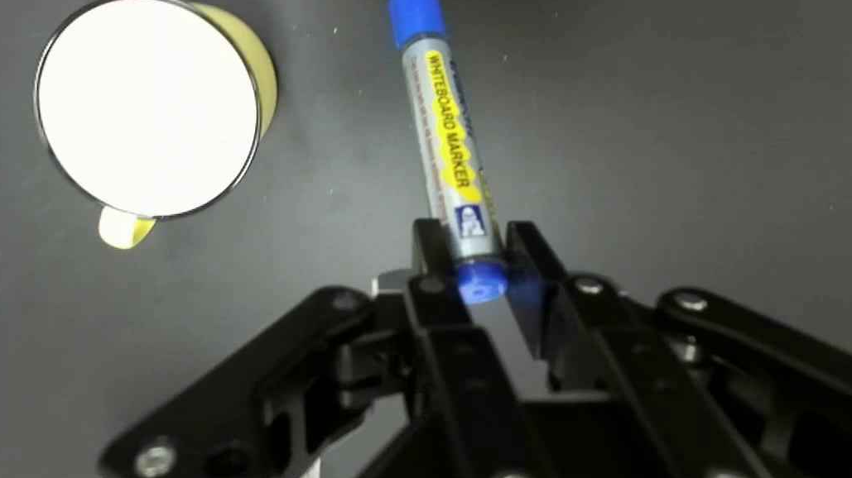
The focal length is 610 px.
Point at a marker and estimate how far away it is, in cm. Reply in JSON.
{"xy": [459, 198], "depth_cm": 17.0}
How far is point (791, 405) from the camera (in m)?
0.10
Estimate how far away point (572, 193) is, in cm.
35.9
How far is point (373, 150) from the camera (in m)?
0.35
